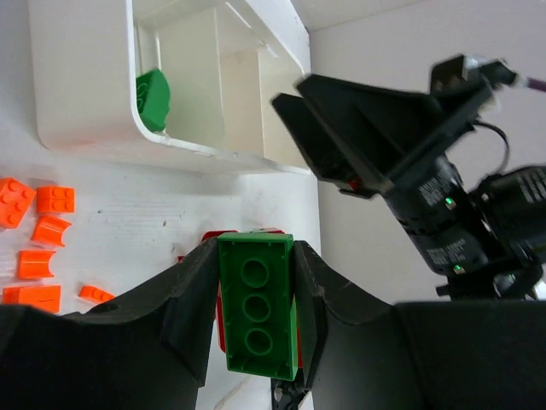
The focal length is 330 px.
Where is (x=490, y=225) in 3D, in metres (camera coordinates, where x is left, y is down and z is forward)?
(-0.163, 0.012, 0.248)

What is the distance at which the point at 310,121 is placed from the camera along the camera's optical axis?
275 mm

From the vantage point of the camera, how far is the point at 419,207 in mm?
254

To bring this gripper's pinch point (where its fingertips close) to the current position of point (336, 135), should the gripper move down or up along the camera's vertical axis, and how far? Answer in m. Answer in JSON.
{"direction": "up", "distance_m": 0.063}

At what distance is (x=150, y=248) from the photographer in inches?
11.27

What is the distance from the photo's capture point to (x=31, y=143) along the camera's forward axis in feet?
0.655

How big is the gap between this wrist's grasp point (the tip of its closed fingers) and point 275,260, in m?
0.013

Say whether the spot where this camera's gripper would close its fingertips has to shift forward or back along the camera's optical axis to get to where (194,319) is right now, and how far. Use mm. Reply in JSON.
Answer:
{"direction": "back", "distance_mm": 54}

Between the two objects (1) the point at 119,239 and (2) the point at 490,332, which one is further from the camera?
(1) the point at 119,239

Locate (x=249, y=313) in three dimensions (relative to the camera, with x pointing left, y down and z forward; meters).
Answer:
(0.011, 0.044, 0.142)

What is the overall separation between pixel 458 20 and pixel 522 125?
11.09 inches

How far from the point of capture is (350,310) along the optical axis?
7.2 cm

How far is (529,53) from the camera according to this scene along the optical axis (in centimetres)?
71.5

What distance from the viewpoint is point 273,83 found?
1.423ft

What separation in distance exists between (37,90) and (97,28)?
66 millimetres

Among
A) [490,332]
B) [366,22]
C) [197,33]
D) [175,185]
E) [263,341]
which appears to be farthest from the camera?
[366,22]

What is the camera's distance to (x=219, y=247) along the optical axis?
0.137 metres

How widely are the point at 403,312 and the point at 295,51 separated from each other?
0.790 metres

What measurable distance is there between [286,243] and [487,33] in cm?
87.5

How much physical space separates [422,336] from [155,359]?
0.052 metres

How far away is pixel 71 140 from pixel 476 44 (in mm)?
871

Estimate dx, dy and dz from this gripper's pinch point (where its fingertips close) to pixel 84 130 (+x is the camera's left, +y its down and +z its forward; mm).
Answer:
(99, -60, 32)

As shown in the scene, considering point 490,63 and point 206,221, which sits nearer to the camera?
point 490,63

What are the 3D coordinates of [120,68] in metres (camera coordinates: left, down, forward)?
(0.074, -0.068, 0.159)

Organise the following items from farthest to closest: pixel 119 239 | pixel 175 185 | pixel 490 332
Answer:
pixel 175 185 > pixel 119 239 > pixel 490 332

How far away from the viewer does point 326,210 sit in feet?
2.839

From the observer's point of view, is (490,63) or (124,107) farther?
(490,63)
